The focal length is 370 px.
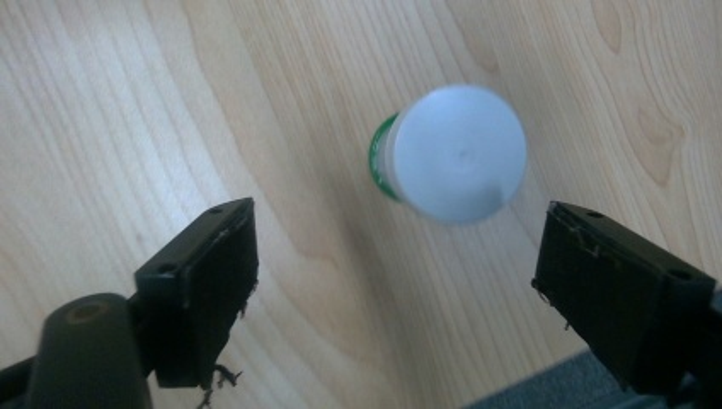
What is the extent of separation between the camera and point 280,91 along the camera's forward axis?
14.7 centimetres

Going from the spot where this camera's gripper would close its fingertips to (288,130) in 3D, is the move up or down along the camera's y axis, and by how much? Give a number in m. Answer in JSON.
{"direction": "up", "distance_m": 0.039}

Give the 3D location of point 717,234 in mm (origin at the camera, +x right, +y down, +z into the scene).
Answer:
(173, 14, 178)

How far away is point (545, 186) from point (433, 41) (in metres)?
0.08

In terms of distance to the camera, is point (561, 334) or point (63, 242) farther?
point (561, 334)

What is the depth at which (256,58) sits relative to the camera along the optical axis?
0.476 feet

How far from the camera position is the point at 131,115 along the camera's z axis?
14.2cm

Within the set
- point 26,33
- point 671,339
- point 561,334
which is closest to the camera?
point 671,339

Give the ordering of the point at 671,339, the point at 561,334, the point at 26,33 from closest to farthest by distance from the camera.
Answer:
the point at 671,339 < the point at 26,33 < the point at 561,334

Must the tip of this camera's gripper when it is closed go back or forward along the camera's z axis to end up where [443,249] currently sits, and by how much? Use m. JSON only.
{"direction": "forward", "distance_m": 0.050}

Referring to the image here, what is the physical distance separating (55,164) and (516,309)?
20.2 centimetres

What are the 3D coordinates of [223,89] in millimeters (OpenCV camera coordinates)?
(-53, -46, 145)

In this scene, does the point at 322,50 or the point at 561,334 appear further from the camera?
the point at 561,334

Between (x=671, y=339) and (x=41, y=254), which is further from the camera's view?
(x=41, y=254)

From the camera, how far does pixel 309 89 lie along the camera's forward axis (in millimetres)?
149

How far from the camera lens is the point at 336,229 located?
15.6 cm

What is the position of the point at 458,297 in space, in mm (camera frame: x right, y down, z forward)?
(45, 41, 166)

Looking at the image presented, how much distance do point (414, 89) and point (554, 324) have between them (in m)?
0.13

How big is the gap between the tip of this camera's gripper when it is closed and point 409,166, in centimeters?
2.3

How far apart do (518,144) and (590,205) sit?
0.09 metres

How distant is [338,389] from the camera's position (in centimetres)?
16.3

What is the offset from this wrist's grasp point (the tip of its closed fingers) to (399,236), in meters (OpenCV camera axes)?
(0.008, 0.005, 0.047)

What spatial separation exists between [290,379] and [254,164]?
0.09 m

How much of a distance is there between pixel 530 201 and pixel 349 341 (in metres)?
0.10

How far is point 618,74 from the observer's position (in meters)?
0.16

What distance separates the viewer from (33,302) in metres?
0.14

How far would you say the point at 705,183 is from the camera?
0.570 feet
